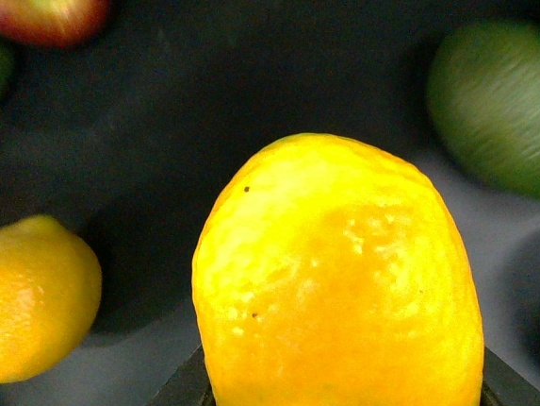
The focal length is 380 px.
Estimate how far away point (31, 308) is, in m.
0.17
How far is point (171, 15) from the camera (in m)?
0.23
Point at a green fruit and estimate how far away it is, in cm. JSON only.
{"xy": [514, 108], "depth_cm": 15.1}
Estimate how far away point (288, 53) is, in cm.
21.9
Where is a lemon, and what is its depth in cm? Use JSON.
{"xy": [340, 293], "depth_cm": 5.9}
